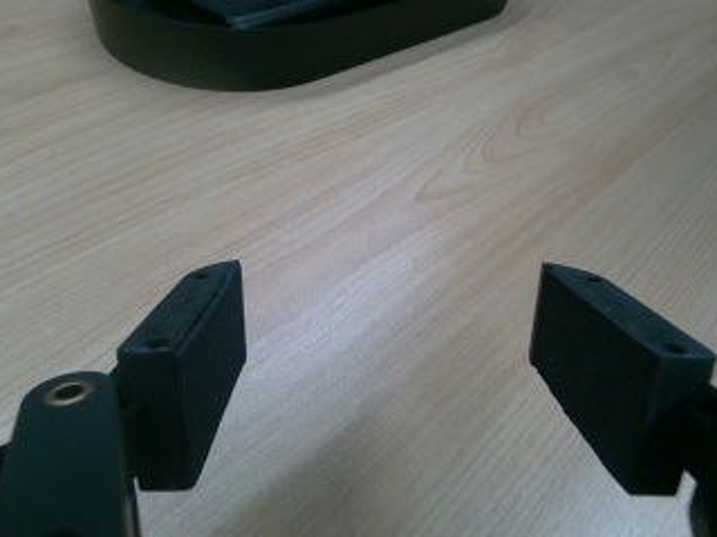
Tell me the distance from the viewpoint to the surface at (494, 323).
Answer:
About 16.4 cm from the camera.
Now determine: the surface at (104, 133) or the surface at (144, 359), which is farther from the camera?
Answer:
The surface at (104, 133) lies farther out.
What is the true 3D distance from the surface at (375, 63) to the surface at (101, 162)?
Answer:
Roughly 15.4 cm.
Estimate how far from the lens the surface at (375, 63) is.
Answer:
Roughly 26.9 cm from the viewpoint.
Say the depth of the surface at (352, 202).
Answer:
Roughly 19.4 cm from the viewpoint.
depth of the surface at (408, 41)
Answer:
Roughly 28.2 cm from the viewpoint.
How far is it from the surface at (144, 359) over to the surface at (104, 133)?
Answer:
Approximately 17.2 cm.
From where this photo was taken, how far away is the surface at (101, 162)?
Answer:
Depth: 19.0 cm.
